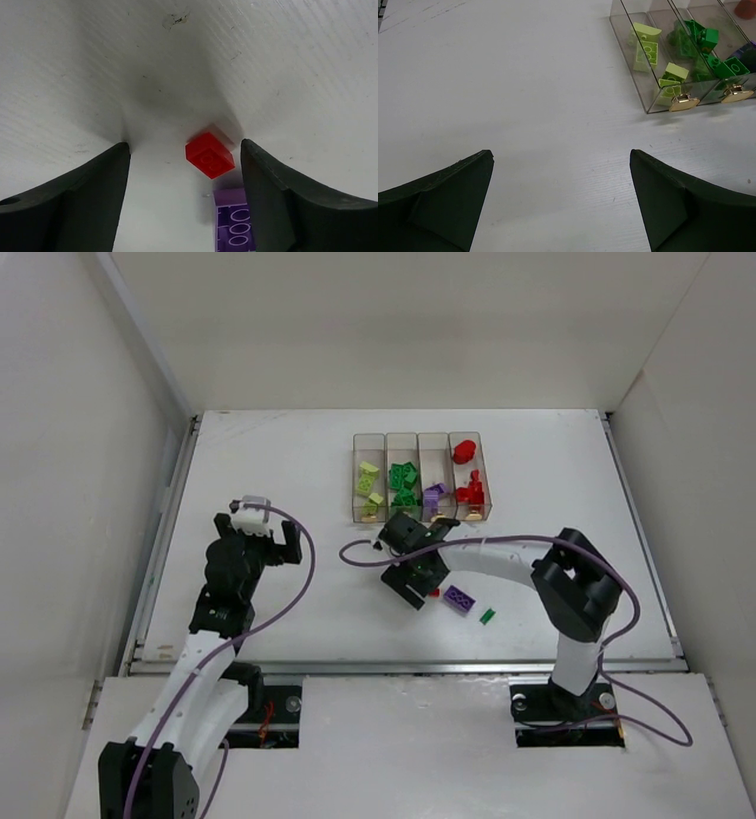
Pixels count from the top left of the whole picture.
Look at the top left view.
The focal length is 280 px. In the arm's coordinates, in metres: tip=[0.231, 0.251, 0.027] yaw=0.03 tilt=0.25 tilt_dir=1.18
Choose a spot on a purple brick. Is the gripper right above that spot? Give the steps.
Purple brick: pixel (234, 229)
Where the gripper would land: (184, 146)
Offset right in the image: about 0.028 m
Offset up in the image: about -0.061 m
Image right, in the arm's axes = (cos(yaw), sin(yaw)) = (cos(0.03), sin(0.03)) = (1.000, 0.030)
Image up, in the arm's axes = (-sin(yaw), cos(yaw)) = (-0.030, 1.000)
Move = offset right * image right + offset up * image up = 0.028 * (1.000, 0.030) + (-0.061) * (-0.030, 1.000) = (0.030, -0.060) m
Goal = tip + move = (0.231, 0.251) + (0.030, -0.060) = (0.261, 0.191) m
Distance to move = sqrt(0.030^2 + (-0.060)^2) = 0.067 m
Lined up (within 0.02 m)? 0.067 >= 0.02, so no
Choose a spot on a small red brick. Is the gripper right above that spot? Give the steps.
Small red brick: pixel (209, 155)
Where the gripper would land: (184, 146)
Offset right in the image: about 0.012 m
Offset up in the image: about 0.000 m
Image right, in the arm's axes = (cos(yaw), sin(yaw)) = (cos(0.03), sin(0.03)) = (1.000, 0.030)
Image up, in the arm's axes = (-sin(yaw), cos(yaw)) = (-0.030, 1.000)
Move = offset right * image right + offset up * image up = 0.012 * (1.000, 0.030) + 0.000 * (-0.030, 1.000) = (0.012, 0.000) m
Goal = tip + move = (0.231, 0.251) + (0.012, 0.000) = (0.243, 0.251) m
Distance to move = sqrt(0.012^2 + 0.000^2) = 0.012 m
Lined up (within 0.02 m)? 0.012 < 0.02, so yes
